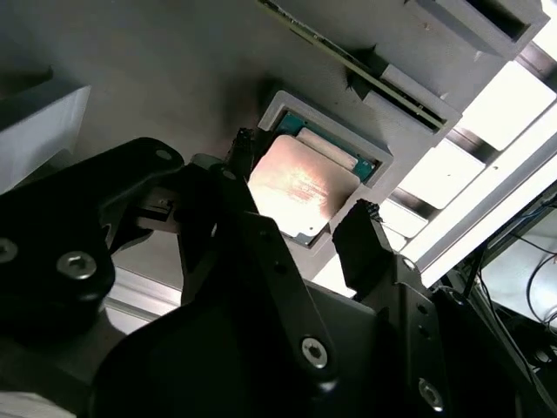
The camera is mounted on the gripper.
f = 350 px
distance camera the surface at (225, 141)

0.156 m

Check whether the distance from the camera to the surface at (426, 78) exceeds 0.3 m.

nope

In terms of distance to the camera, which is greater: the surface at (351, 119) or the surface at (410, 298)?

the surface at (351, 119)

Looking at this photo, what's the depth of the cpu @ (302, 198)?

0.154 m

Could you check which is nearer to the camera, the surface at (456, 12) or the surface at (517, 319)?

the surface at (456, 12)

How far off is the surface at (305, 81) from whoever took this picture?

0.140 m

